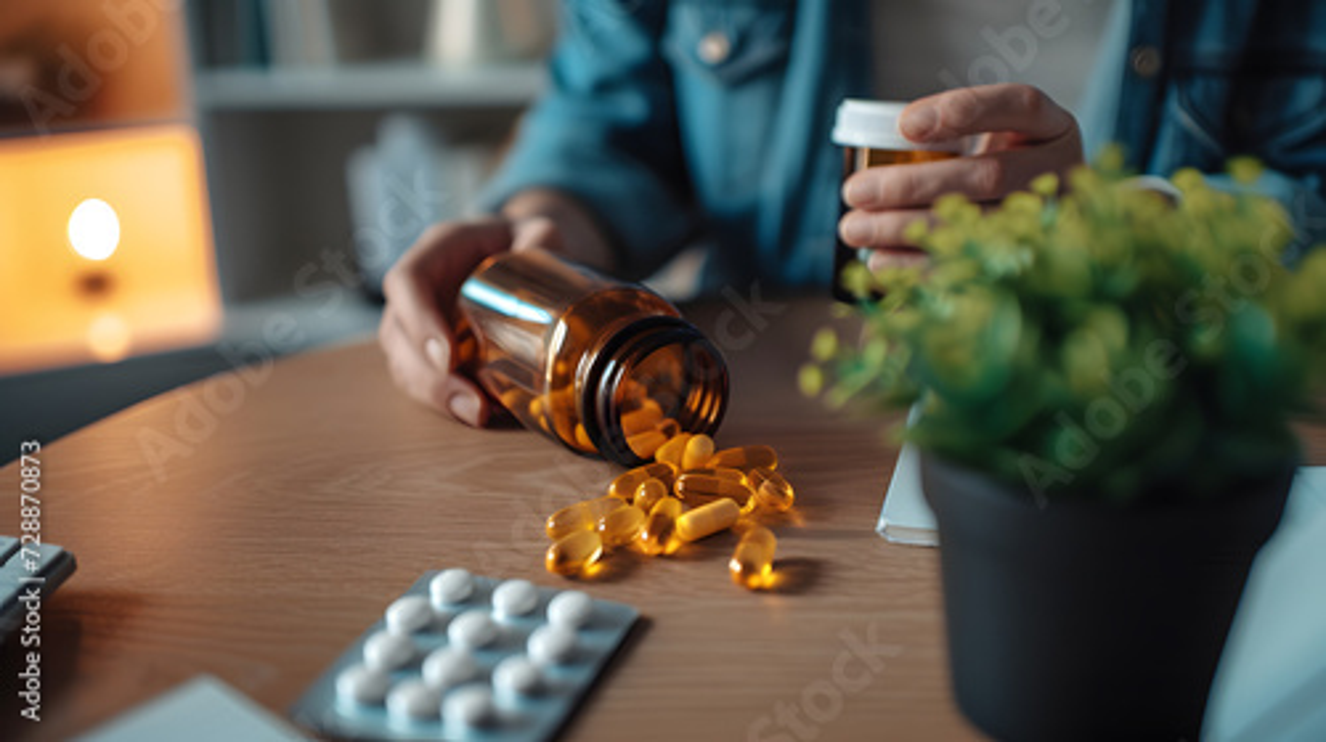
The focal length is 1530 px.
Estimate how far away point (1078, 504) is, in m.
0.36
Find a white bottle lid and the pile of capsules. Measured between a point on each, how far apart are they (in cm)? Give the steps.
White bottle lid: pixel (879, 128), depth ≈ 56.8 cm
Pile of capsules: pixel (680, 510), depth ≈ 49.2 cm
Gap across the image ≈ 15.4 cm
Depth gap = 56.8 − 49.2 = 7.6 cm
Straight-line distance = √(gap across the image² + depth gap²) = √(15.4² + 7.6²) = 17.2 cm
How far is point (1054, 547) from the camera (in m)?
0.36
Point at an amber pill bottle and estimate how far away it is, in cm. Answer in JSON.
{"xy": [587, 356], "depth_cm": 51.1}
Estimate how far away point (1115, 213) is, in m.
0.36
